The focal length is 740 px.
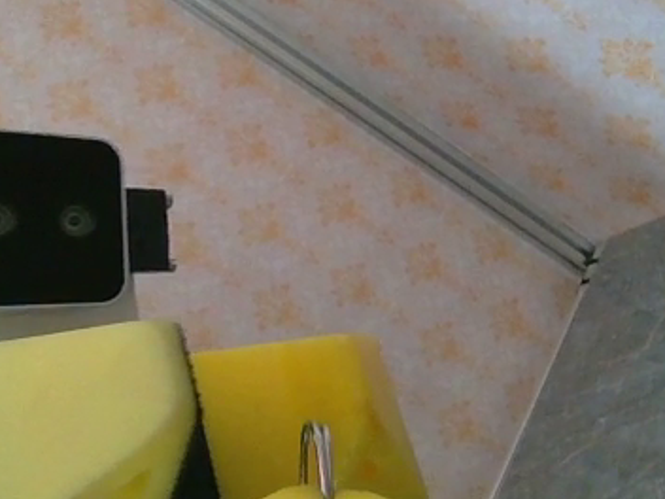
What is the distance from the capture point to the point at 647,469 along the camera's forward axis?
0.559m

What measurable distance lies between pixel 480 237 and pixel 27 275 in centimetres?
77.5

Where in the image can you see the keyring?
(322,452)

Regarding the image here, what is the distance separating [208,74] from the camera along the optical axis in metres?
0.852

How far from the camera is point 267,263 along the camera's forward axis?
2.695 feet

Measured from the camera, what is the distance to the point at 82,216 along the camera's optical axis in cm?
17.8

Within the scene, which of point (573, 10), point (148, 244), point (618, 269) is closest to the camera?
point (148, 244)

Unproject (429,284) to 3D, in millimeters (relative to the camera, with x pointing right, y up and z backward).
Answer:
(115, -41, -870)

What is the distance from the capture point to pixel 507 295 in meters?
0.895

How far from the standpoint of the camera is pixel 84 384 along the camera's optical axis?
3.57 inches

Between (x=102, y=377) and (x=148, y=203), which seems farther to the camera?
(x=148, y=203)

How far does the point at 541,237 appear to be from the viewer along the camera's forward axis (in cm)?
90.3

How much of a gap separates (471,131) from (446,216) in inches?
4.36

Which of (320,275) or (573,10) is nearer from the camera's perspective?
(573,10)

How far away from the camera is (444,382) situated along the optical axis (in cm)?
84.9

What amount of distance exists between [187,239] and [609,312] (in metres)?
0.447

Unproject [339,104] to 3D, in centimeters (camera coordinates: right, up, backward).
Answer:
(0.8, 17.1, -87.5)

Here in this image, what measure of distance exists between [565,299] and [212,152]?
0.466 meters
